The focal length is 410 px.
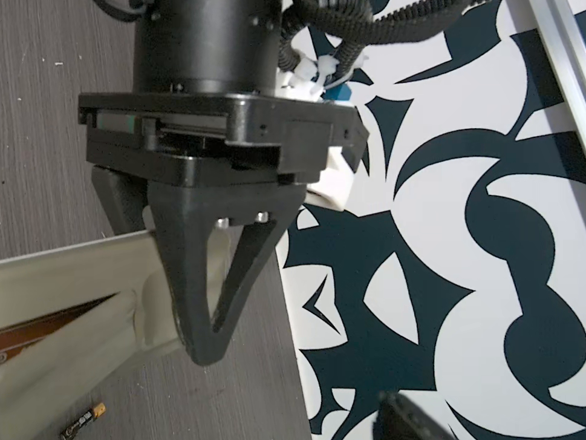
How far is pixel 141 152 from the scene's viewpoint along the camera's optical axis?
13.3cm

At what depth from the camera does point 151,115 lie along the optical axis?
0.442 ft

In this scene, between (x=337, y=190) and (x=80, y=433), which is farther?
(x=80, y=433)

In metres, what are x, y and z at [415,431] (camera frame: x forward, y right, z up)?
(0.092, 0.022, -0.038)

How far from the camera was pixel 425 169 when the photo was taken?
0.634 m

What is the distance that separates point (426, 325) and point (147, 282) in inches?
21.81

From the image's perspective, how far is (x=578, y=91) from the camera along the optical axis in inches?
21.27

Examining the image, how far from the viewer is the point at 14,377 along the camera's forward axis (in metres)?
0.106

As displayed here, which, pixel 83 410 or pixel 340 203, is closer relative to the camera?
pixel 340 203

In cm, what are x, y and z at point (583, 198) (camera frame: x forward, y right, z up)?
(56.7, 31.4, 2.8)

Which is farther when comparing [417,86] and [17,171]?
[417,86]

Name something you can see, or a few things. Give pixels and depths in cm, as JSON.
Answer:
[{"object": "remote control", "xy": [12, 285], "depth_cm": 10.5}]

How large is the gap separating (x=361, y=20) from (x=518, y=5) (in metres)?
0.526

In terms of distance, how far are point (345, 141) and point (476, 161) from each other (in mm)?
505

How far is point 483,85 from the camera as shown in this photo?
0.602 metres

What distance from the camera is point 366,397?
673mm

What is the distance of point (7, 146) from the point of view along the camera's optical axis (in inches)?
12.42

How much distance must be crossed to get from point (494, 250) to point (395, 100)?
226mm
